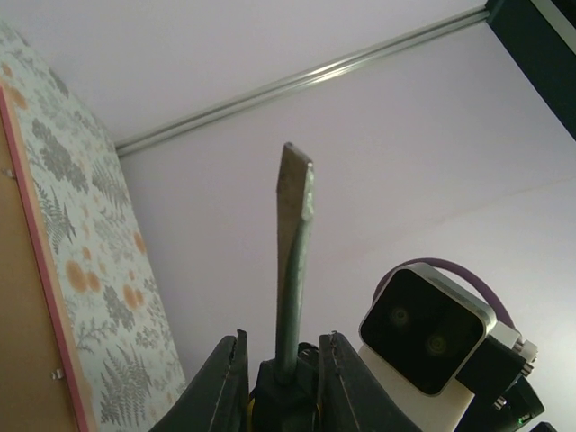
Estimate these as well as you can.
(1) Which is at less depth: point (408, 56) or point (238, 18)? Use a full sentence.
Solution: Between point (408, 56) and point (238, 18), the lens is nearest to point (238, 18).
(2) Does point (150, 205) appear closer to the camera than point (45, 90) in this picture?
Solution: no
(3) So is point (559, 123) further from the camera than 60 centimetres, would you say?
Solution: yes
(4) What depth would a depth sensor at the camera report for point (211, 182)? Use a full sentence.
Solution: The picture puts point (211, 182) at a depth of 85.0 centimetres.
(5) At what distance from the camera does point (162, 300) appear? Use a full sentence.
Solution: In this image, the depth of point (162, 300) is roughly 76.9 centimetres.
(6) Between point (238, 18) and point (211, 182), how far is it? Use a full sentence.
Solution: In the real scene, point (211, 182) and point (238, 18) are separated by 33.2 centimetres, point to point.
